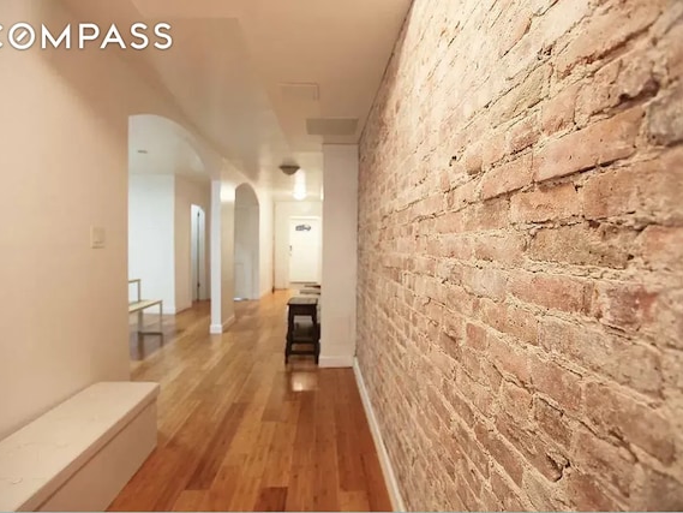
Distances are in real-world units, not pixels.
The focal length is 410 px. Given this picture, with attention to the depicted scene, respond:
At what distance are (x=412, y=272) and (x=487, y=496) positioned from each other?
36.3 inches

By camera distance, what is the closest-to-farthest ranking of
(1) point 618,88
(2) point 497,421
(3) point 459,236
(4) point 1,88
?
1. (1) point 618,88
2. (2) point 497,421
3. (3) point 459,236
4. (4) point 1,88

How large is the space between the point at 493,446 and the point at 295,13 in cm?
188

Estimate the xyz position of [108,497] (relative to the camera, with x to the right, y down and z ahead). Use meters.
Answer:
(-1.13, 1.17, 1.97)

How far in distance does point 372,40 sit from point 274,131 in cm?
239

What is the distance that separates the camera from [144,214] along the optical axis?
7273 millimetres

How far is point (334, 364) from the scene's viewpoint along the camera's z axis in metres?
4.41

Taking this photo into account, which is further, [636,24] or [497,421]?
[497,421]

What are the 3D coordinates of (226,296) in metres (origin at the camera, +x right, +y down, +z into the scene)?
(-1.77, 0.61, 6.26)

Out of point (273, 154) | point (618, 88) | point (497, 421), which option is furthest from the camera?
point (273, 154)

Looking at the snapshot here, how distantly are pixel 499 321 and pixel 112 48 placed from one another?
268cm

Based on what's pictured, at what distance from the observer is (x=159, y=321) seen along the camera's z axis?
262 inches

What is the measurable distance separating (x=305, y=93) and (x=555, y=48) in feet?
7.84

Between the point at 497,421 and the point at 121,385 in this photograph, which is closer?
the point at 497,421

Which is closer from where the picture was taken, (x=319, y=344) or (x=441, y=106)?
(x=441, y=106)

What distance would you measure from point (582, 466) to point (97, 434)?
197cm

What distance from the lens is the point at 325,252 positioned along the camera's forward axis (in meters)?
4.31

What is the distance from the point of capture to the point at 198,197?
8.58 metres

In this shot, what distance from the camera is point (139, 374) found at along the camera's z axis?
403 cm

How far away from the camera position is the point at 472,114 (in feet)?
3.39

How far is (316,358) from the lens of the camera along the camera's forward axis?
4659 mm

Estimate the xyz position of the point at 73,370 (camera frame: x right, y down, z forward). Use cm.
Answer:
(-145, 62, 220)

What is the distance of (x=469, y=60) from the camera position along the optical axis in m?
1.05
